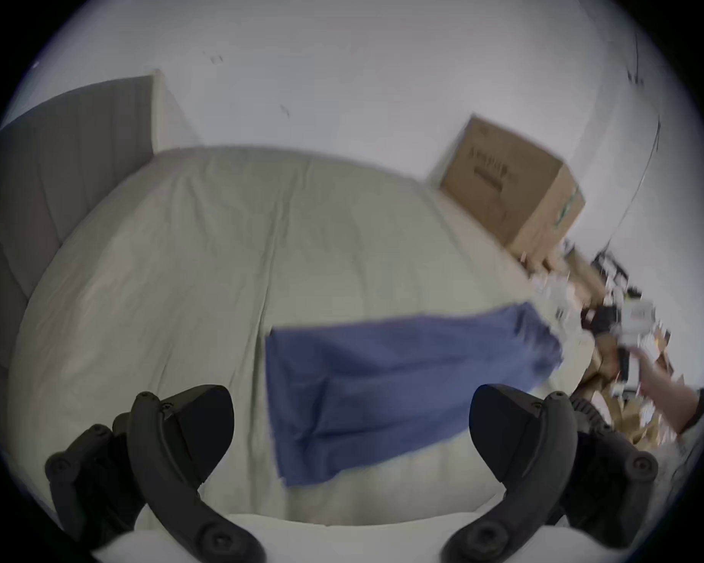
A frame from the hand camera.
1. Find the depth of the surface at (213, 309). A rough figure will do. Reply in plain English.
The depth of the surface at (213, 309) is 0.25 m.
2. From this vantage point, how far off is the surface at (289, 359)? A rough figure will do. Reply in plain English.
The estimated depth of the surface at (289, 359) from the camera is 0.24 m.
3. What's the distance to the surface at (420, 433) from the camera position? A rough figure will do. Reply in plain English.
From the lens, the surface at (420, 433) is about 0.21 m away.
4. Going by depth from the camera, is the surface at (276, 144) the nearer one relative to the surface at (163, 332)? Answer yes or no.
No
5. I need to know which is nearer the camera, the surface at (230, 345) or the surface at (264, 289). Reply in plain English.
For the surface at (230, 345) versus the surface at (264, 289), closer to the camera is the surface at (230, 345).
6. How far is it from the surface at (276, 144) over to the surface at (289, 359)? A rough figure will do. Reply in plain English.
Going straight from the surface at (276, 144) to the surface at (289, 359) covers 0.94 m.
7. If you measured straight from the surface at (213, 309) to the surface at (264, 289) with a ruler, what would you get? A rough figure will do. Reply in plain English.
A string stretched from the surface at (213, 309) to the surface at (264, 289) would measure 0.08 m.
